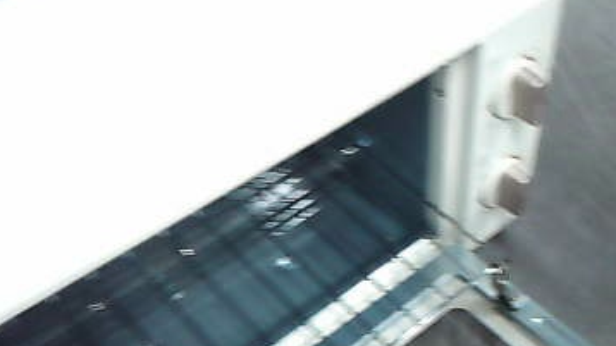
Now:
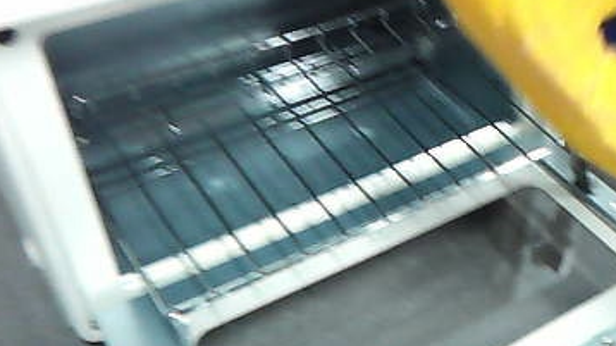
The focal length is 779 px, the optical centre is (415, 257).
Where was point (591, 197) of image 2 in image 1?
[514, 313]
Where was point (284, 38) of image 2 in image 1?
hidden
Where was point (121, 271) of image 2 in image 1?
out of view
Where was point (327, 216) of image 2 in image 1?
out of view
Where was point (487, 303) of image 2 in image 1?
out of view
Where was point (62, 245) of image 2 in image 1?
out of view
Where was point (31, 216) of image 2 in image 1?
out of view
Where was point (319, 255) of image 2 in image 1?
out of view
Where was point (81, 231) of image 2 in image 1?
out of view
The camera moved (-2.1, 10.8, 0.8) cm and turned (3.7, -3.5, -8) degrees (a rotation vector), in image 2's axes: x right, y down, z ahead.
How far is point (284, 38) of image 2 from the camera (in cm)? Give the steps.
Same point in image 1: hidden, so can't triangulate
Depth ~ 54.5 cm
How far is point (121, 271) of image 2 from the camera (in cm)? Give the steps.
Same point in image 1: out of view, so can't triangulate
Depth ~ 37.8 cm
